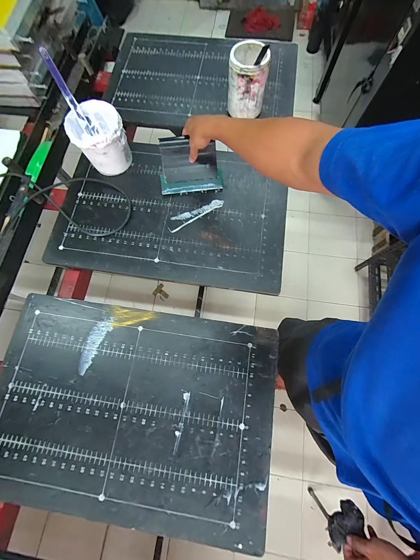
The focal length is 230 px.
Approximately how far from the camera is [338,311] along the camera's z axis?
4.606ft

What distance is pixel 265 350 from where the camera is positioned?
0.500 m

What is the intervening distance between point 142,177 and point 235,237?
0.322 meters

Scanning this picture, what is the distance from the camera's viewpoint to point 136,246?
582mm

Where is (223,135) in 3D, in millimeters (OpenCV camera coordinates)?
(25, -279, 439)

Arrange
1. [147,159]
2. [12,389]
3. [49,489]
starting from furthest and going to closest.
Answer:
1. [147,159]
2. [12,389]
3. [49,489]

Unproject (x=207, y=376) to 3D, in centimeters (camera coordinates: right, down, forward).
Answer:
(-0.5, 20.7, 48.7)

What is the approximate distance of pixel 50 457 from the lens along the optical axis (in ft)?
1.494

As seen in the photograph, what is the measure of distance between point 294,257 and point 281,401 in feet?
2.878

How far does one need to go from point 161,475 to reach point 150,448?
0.051 m

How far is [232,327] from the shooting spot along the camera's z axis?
0.515 m

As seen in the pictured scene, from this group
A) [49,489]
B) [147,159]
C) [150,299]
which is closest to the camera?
[49,489]

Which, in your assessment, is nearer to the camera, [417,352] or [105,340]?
[417,352]

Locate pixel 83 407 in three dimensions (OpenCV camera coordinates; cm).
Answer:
(-26.5, 26.9, 47.8)

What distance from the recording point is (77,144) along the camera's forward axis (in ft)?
1.814

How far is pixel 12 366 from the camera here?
1.659 ft

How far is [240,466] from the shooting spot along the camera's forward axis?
0.445 metres

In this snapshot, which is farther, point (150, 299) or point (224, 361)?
point (150, 299)

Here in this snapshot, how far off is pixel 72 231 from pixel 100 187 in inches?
5.77

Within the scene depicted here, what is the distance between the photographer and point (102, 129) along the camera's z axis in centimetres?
61.7

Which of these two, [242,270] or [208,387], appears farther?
[242,270]

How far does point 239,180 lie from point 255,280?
28.8 cm

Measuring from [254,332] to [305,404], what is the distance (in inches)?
8.52
